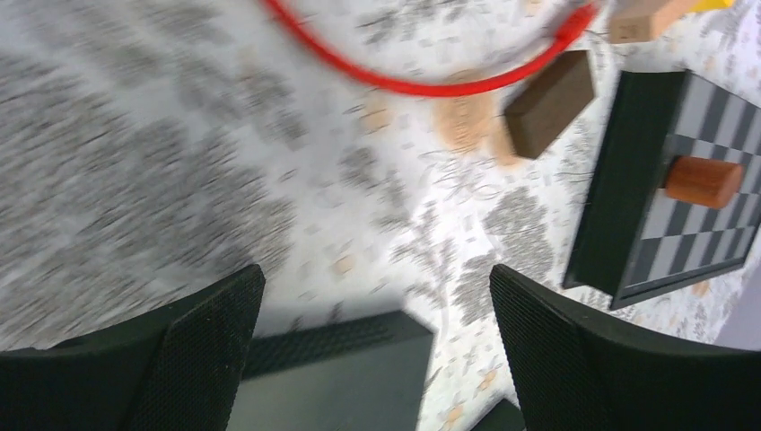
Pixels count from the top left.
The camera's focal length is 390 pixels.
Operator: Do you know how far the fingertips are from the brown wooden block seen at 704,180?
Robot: About 22.5 cm.
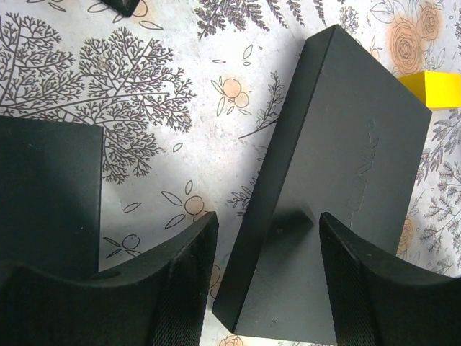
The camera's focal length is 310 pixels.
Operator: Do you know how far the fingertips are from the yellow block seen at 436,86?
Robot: About 15.5 cm.
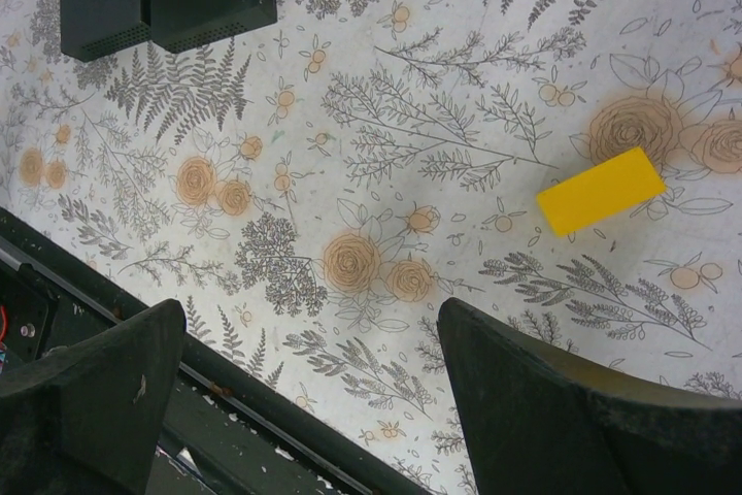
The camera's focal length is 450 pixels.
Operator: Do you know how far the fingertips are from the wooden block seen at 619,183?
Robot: About 17.0 cm.
